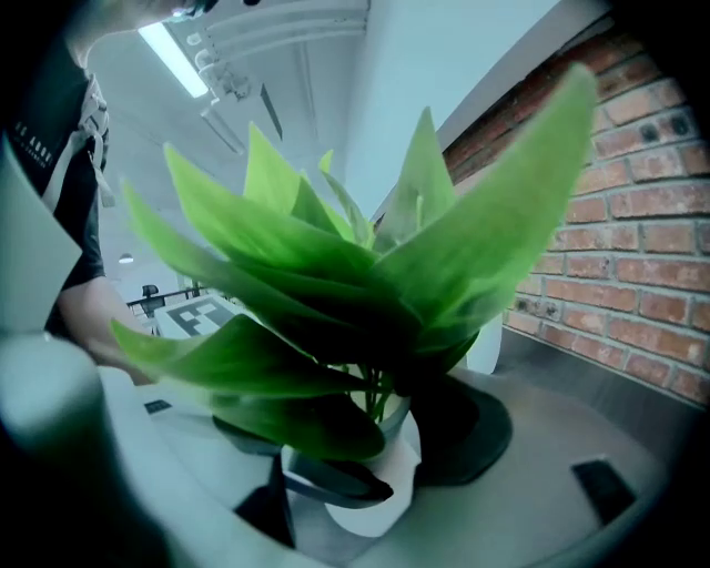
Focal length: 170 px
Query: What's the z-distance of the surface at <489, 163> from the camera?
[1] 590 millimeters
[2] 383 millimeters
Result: 2
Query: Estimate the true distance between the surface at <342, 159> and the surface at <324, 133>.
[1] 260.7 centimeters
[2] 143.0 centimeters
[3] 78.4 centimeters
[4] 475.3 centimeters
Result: 3
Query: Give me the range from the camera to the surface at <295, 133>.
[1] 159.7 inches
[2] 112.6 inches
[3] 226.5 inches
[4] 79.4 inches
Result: 4
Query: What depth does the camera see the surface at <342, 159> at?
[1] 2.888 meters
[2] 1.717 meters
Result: 1
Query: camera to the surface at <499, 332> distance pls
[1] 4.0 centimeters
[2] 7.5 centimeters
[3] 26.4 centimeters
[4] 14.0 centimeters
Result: 3
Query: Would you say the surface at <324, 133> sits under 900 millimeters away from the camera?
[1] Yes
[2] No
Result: 2
